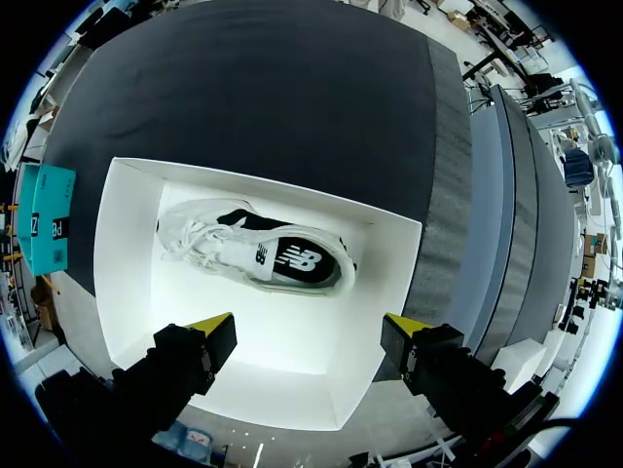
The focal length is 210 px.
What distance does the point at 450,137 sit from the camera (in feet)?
1.11

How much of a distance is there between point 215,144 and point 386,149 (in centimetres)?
29.9

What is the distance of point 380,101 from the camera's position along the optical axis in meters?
0.32

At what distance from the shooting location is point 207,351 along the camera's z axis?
67 mm

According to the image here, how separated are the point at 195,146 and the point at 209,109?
7.8 cm

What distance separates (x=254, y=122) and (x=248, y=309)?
0.32 meters

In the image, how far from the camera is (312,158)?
0.31 m

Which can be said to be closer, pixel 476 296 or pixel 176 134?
pixel 176 134

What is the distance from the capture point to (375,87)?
31.5 cm

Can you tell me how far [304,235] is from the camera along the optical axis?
237 mm

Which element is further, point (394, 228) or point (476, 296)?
point (476, 296)

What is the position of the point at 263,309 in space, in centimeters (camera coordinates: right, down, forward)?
(-7.7, 11.6, 31.9)

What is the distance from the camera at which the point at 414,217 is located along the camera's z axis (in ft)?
1.10

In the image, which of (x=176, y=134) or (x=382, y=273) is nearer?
(x=382, y=273)

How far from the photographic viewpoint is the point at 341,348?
0.31 m

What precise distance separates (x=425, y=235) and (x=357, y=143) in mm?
208

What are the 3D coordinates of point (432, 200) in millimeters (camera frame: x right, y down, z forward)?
(235, -74, 340)
